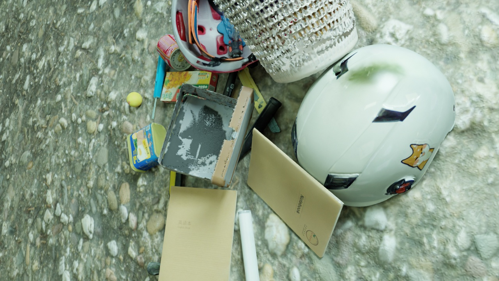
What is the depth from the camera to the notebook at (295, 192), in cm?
62.3
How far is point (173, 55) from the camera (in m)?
0.851
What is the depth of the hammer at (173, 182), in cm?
81.1
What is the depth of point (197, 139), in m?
0.789
